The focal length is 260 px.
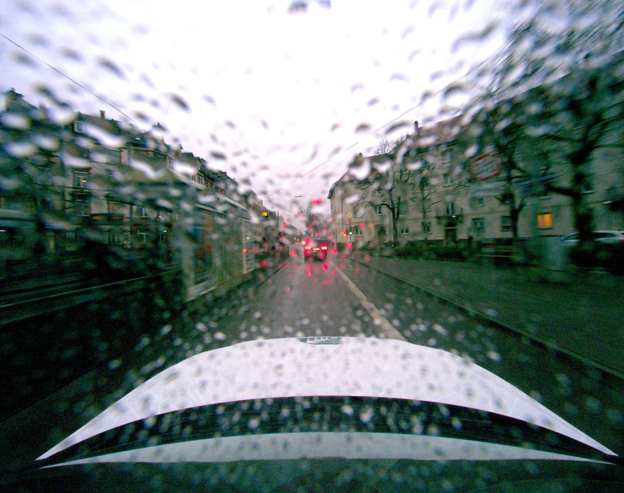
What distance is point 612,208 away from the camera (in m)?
21.2

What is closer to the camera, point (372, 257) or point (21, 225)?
point (21, 225)

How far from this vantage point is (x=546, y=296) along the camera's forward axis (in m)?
5.63

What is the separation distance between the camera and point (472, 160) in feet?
18.4

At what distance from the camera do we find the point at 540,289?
6.27 metres

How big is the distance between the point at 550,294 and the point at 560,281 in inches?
71.3

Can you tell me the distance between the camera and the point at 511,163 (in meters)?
5.27

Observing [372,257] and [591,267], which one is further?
[372,257]

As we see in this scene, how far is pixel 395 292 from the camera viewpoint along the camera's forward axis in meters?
7.42

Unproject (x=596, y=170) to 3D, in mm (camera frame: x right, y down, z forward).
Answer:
(25306, -6676, 22212)

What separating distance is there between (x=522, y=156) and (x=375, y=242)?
34.2 meters

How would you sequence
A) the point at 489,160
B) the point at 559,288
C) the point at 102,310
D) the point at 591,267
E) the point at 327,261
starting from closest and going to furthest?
the point at 102,310 → the point at 489,160 → the point at 559,288 → the point at 591,267 → the point at 327,261

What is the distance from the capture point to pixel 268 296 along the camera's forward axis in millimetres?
7260

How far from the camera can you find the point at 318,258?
20582 mm

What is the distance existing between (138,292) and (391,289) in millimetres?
6430

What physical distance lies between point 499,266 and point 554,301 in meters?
6.12

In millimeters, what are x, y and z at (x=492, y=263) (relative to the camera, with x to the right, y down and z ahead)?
(7970, 754, 11227)

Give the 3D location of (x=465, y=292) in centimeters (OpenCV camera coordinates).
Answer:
(389, 115, 650)

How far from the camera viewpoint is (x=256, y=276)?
1071 centimetres

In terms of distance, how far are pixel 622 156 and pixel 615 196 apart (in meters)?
3.26

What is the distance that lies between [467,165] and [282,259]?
15489 mm

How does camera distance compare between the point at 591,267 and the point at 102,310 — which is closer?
the point at 102,310

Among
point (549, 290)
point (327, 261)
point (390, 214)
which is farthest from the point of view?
point (390, 214)
